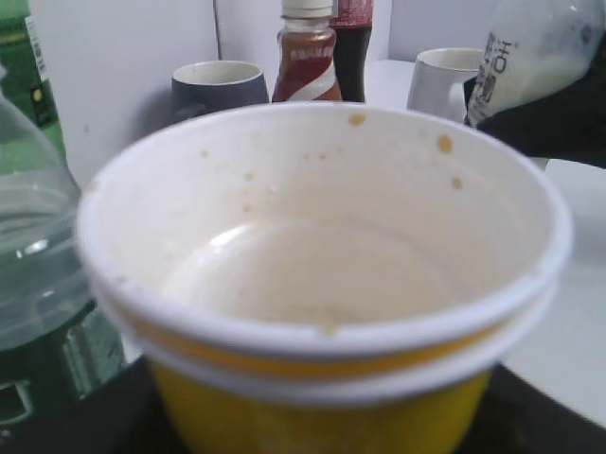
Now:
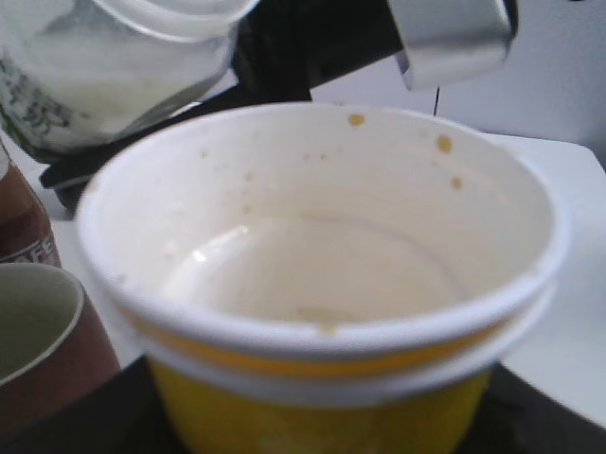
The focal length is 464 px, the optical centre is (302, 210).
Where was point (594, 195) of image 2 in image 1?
out of view
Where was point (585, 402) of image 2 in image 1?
out of view
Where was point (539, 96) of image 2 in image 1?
out of view
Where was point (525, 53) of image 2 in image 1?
out of view
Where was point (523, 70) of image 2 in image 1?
out of view
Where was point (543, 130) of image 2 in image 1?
out of view
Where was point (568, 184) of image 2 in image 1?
out of view
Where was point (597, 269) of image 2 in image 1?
out of view
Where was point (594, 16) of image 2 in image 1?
out of view
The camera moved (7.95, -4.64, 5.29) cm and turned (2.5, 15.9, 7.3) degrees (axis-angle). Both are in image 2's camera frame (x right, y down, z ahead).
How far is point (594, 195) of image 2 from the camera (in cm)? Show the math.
Match in image 1: out of view, so can't triangulate
Depth: about 46.9 cm
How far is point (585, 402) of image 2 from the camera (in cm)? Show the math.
Match in image 1: out of view, so can't triangulate
Depth: about 25.7 cm
